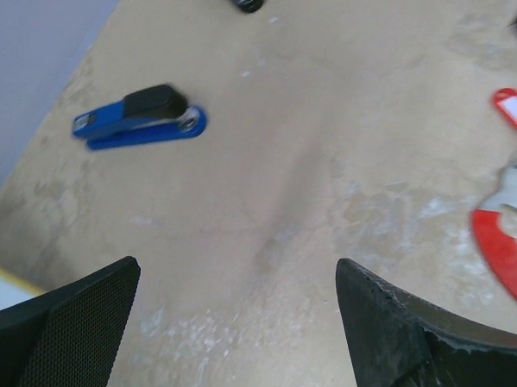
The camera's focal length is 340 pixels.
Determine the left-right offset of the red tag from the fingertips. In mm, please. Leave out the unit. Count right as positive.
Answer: 230
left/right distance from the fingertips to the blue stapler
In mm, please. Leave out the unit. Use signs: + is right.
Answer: -87
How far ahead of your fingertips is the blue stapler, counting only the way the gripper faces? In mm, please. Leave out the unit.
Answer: 209
